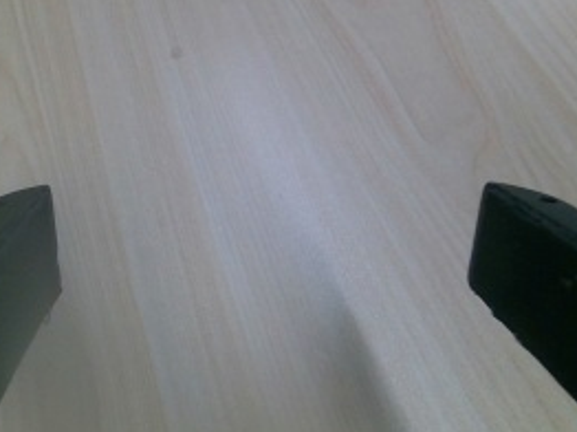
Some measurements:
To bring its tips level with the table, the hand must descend 6.4 centimetres.
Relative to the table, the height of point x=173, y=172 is 0.0 centimetres.
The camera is 16.9 centimetres above the table.
